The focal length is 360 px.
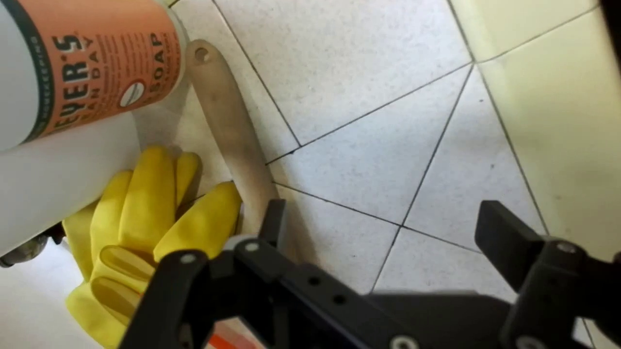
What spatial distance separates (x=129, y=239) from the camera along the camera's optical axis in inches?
8.73

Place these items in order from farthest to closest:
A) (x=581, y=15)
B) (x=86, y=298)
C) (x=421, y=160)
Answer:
1. (x=86, y=298)
2. (x=421, y=160)
3. (x=581, y=15)

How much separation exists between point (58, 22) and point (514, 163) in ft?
0.727

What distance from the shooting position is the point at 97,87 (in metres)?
0.146

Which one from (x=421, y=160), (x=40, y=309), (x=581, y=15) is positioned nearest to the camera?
(x=581, y=15)

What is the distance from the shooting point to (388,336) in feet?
0.233

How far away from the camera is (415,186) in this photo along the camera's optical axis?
0.219 meters

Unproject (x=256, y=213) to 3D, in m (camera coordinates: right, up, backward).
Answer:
(-0.036, -0.024, -0.228)

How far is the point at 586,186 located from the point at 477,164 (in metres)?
0.056

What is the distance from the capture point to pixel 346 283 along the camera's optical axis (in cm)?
26.0

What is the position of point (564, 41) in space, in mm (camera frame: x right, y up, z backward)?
(119, 63, -169)

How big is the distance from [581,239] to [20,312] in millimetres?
482

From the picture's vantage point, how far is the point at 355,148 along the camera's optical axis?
0.217 meters

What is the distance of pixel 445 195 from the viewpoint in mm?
217

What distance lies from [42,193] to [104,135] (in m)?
0.046

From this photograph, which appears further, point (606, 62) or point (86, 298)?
point (86, 298)

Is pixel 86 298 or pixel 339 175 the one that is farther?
pixel 86 298

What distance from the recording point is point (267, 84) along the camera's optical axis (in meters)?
0.212

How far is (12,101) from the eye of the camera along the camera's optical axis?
118mm

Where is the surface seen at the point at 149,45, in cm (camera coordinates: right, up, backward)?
(-7.8, 6.2, -17.0)

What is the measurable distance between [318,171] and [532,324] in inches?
6.42

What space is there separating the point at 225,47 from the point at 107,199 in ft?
0.378
